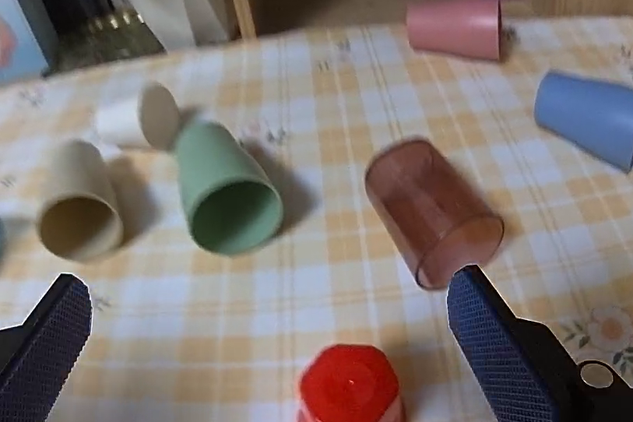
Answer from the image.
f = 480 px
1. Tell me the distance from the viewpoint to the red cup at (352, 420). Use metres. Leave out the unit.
0.199
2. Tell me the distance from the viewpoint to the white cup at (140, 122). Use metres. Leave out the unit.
0.440
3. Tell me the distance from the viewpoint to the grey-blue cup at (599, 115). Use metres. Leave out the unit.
0.338
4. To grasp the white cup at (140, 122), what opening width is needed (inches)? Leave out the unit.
2.1
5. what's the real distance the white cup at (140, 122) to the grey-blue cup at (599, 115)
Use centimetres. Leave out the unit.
41.3
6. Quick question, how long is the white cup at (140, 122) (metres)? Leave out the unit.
0.087
